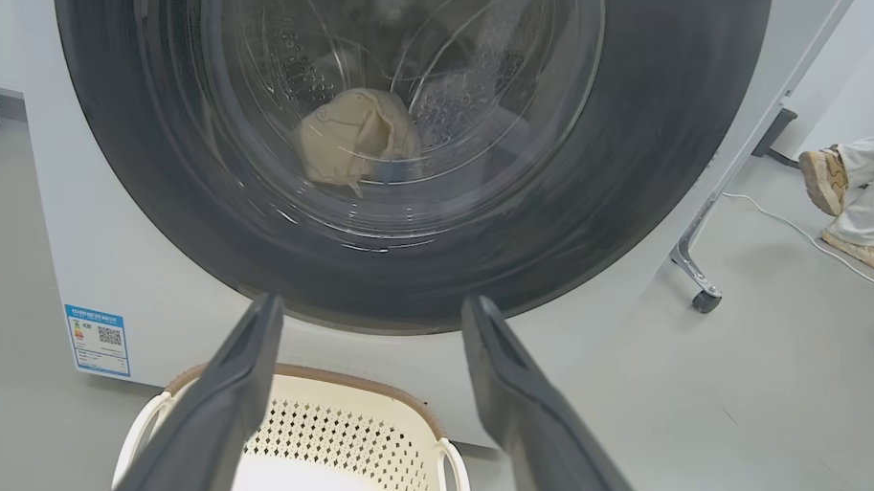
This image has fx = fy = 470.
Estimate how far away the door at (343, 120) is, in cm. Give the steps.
Physical size: about 47.2 cm
Edges: (85, 120), (732, 120)
Size in the image = 732 - 85 = 647 px
Distance from the camera = focal length * physical size / size in the image = 470 * 47.2 / 647 = 34.3 cm
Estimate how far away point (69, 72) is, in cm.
34.2
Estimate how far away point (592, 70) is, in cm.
35.1
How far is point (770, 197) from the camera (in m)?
1.965
